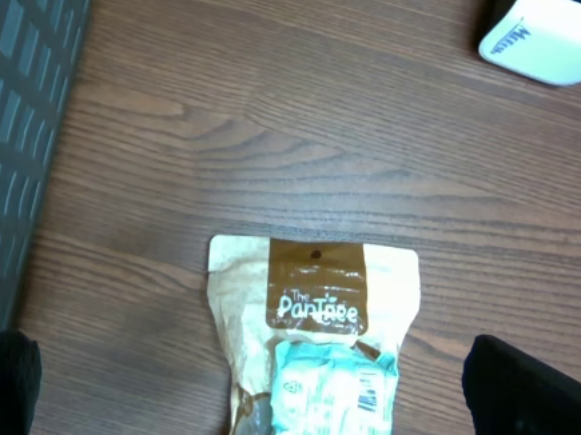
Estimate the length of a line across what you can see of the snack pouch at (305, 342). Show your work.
Physical span ≈ 12.4 cm
Edge pixels: (220, 338), (398, 347)
Apparent span = √((398 − 220)² + (347 − 338)²) = 178 px
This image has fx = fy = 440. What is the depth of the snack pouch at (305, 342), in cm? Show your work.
Distance from the camera = focal length × physical span / apparent span = 440 × 12.4 / 178 = 30.7 cm
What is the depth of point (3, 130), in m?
0.21
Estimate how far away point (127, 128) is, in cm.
33.9
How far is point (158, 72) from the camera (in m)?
0.34
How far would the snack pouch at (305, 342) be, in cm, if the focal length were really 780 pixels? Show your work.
Distance from the camera = focal length × physical span / apparent span = 780 × 12.4 / 178 = 54.3 cm
